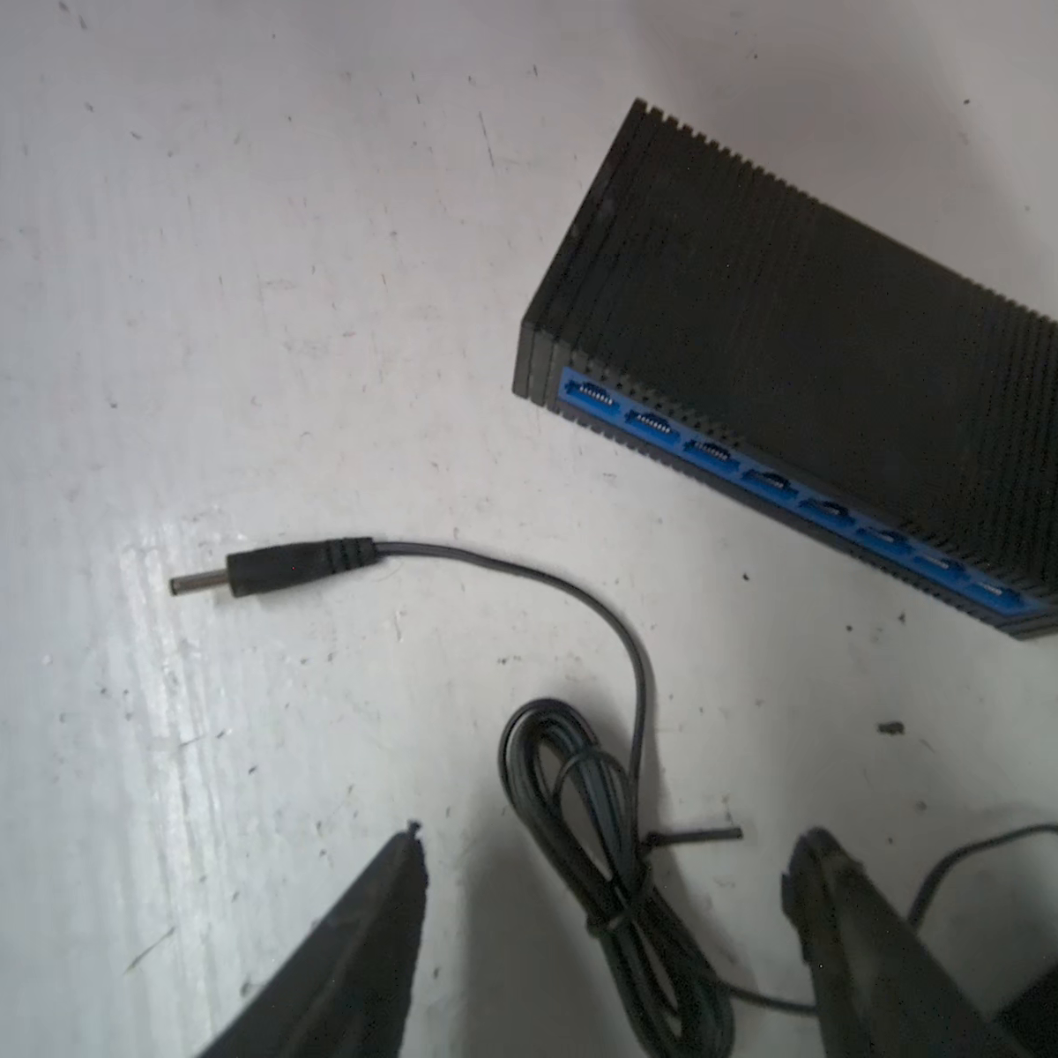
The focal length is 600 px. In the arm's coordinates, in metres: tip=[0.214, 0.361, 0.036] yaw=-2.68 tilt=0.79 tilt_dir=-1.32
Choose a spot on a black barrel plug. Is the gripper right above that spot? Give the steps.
Black barrel plug: at (271, 570)
Where the gripper would land: (581, 830)
Offset right in the picture ≈ -0.064 m
Offset up in the picture ≈ 0.047 m
Picture right, in the arm's axes = (cos(yaw), sin(yaw)) = (cos(-2.68), sin(-2.68)) = (-0.895, -0.445)
Picture up, in the arm's axes = (-sin(yaw), cos(yaw)) = (0.445, -0.895)
Move = offset right · picture right + offset up · picture up = -0.064 · (-0.895, -0.445) + 0.047 · (0.445, -0.895) = (0.078, -0.014) m
Goal = tip + move = (0.214, 0.361) + (0.078, -0.014) = (0.292, 0.347) m
Length of the move = √(0.078² + (-0.014)²) = 0.079 m
Lined up (within 0.02 m)? 0.079 ≥ 0.02, so no
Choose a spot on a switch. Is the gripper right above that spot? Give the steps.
Switch: at (853, 368)
Where the gripper would land: (581, 830)
Offset right in the picture ≈ 0.057 m
Offset up in the picture ≈ 0.089 m
Picture right, in the arm's axes = (cos(yaw), sin(yaw)) = (cos(-2.68), sin(-2.68)) = (-0.895, -0.445)
Picture up, in the arm's axes = (-sin(yaw), cos(yaw)) = (0.445, -0.895)
Move = offset right · picture right + offset up · picture up = 0.057 · (-0.895, -0.445) + 0.089 · (0.445, -0.895) = (-0.011, -0.105) m
Goal = tip + move = (0.214, 0.361) + (-0.011, -0.105) = (0.203, 0.256) m
Length of the move = √((-0.011)² + (-0.105)²) = 0.106 m
Lined up (within 0.02 m)? 0.106 ≥ 0.02, so no
